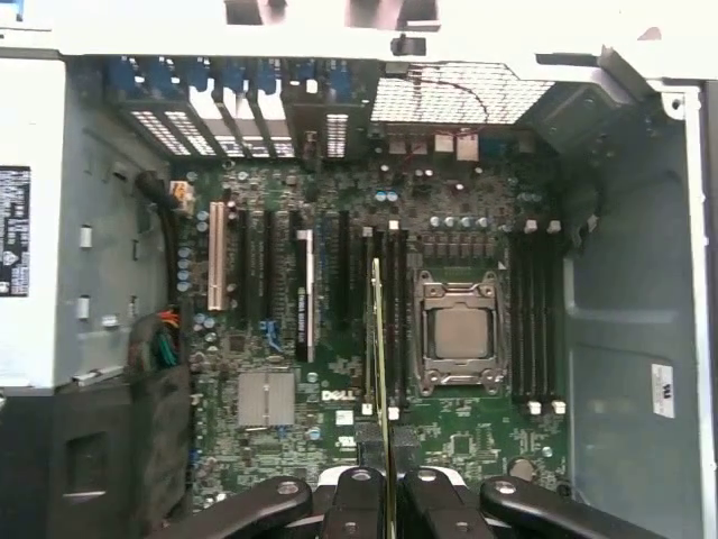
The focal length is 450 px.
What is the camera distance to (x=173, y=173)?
0.363 metres

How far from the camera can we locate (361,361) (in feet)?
1.199

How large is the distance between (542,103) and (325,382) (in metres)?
0.263

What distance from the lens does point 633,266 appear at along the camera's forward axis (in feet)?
0.968

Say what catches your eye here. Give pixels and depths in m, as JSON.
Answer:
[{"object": "processor socket", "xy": [459, 330], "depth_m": 0.364}, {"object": "motherboard", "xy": [470, 438], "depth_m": 0.367}]

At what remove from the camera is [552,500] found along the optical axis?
10.4 cm

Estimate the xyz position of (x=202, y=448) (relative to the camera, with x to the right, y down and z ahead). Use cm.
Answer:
(-12.4, 13.8, 35.4)

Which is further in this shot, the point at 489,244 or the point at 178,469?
the point at 489,244

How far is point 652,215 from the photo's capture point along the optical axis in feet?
0.904

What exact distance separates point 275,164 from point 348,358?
6.79 inches

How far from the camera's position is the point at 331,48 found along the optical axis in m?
0.224

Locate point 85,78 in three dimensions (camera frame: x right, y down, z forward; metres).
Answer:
(-0.147, -0.107, 0.238)

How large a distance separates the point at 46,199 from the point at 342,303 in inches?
8.38

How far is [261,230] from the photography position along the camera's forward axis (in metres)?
0.366

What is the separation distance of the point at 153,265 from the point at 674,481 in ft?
1.202

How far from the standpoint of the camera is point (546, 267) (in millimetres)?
379

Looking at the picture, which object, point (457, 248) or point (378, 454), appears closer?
point (378, 454)
